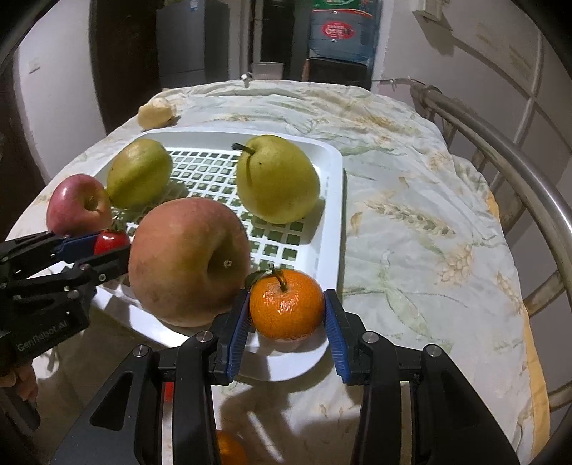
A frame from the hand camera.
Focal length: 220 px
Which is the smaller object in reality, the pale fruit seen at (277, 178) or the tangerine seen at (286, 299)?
the tangerine
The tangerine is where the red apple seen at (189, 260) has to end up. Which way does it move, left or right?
right
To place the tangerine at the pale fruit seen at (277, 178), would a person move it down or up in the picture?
up
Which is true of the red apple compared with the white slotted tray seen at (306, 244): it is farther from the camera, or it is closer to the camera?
closer
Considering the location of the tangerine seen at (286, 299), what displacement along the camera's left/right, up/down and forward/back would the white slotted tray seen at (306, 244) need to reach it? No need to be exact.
left: 18 millimetres, then down: 23 millimetres, then back: 84 millimetres
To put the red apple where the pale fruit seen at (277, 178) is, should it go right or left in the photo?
right
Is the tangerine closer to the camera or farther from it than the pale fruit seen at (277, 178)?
closer
